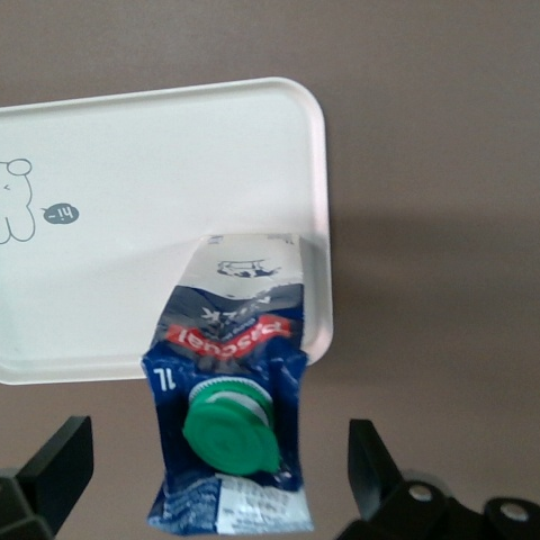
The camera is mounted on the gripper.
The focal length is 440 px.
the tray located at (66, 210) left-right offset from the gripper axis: 132 mm to the left
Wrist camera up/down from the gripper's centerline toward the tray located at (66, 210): up
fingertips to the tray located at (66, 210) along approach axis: 184 mm
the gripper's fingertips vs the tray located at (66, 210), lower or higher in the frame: lower
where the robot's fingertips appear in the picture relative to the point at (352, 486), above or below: above
